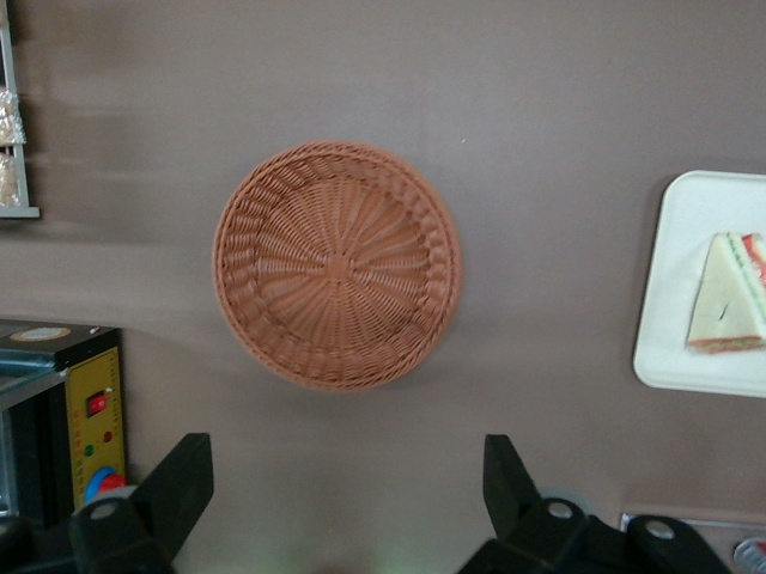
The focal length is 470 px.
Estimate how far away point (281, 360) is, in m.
0.58
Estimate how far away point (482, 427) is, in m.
0.62
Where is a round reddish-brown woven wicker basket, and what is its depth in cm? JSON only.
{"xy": [339, 269], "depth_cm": 58.2}
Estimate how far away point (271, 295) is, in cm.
59.6
